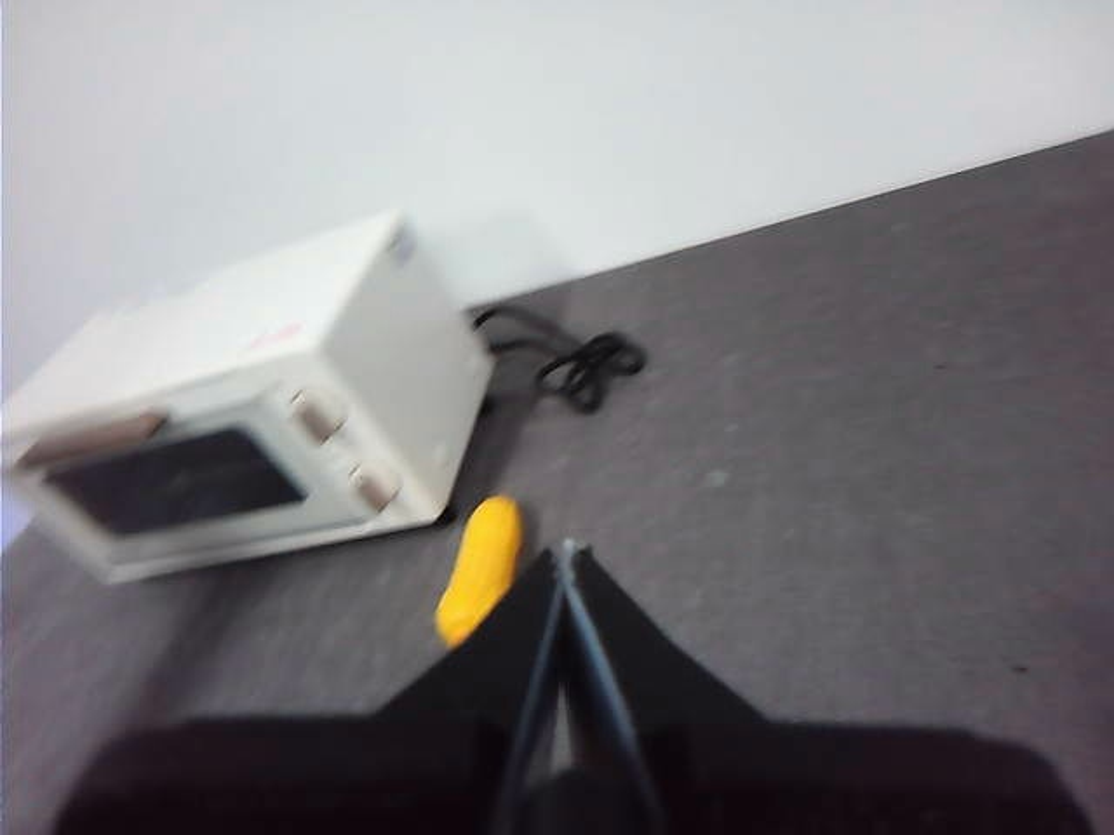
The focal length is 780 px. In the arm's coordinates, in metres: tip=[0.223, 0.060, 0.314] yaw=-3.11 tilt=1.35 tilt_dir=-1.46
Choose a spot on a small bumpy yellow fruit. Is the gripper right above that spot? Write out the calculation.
Small bumpy yellow fruit: pixel (479, 567)
Where the gripper would land: below the picture
Error right in the picture ≈ -0.157 m
Error up in the picture ≈ 0.289 m
Picture right, in the arm's axes = (cos(yaw), sin(yaw)) = (cos(-3.11), sin(-3.11)) = (-1.000, -0.032)
Picture up, in the arm's axes = (-sin(yaw), cos(yaw)) = (0.032, -1.000)
Move = error right · picture right + error up · picture up = -0.157 · (-1.000, -0.032) + 0.289 · (0.032, -1.000) = (0.166, -0.284) m
New position = tip + move = (0.223, 0.060) + (0.166, -0.284) = (0.389, -0.224) m
Distance to move = √(0.166² + (-0.284)²) = 0.329 m
Lined up (within 0.02 m)? 0.329 ≥ 0.02, so no
